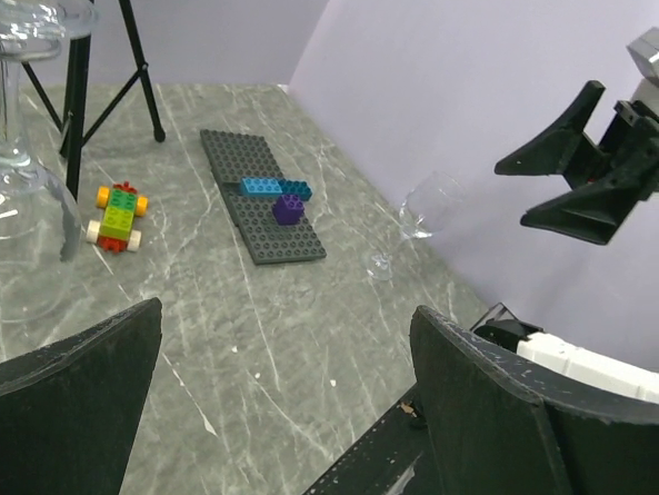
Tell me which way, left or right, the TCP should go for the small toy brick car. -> left
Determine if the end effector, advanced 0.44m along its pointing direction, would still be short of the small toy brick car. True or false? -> False
